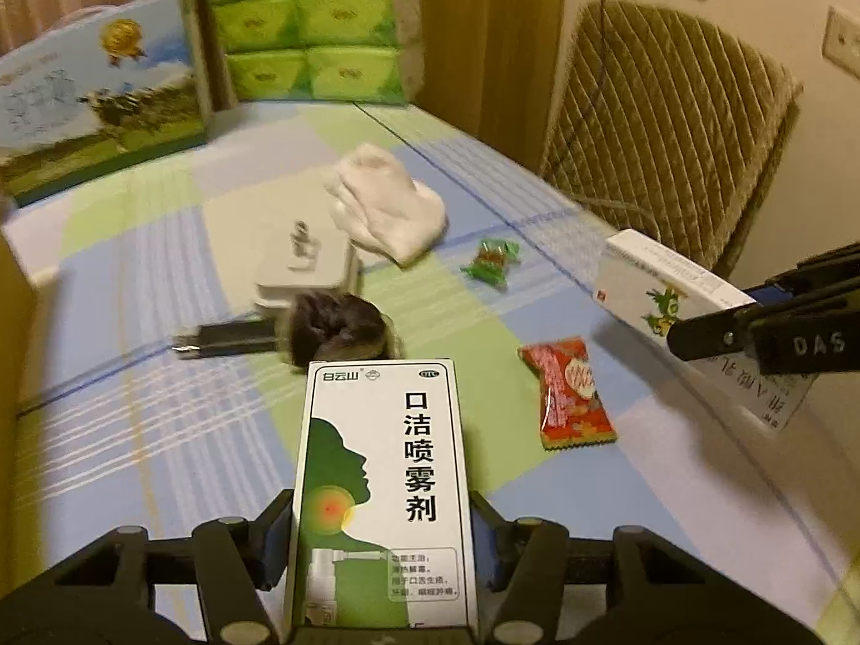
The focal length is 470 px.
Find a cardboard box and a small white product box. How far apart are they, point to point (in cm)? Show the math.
Cardboard box: pixel (382, 521), depth ~ 13.4 cm
Small white product box: pixel (650, 287), depth ~ 19.9 cm
Offset in the image plane ~ 15.9 cm
Depth offset = 19.9 - 13.4 = 6.5 cm
Total distance = sqrt(offset in the image plane**2 + depth offset**2) = sqrt(15.9**2 + 6.5**2) = 17.2 cm
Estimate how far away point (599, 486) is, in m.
0.208
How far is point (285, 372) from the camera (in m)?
0.261
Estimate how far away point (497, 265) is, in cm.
30.1
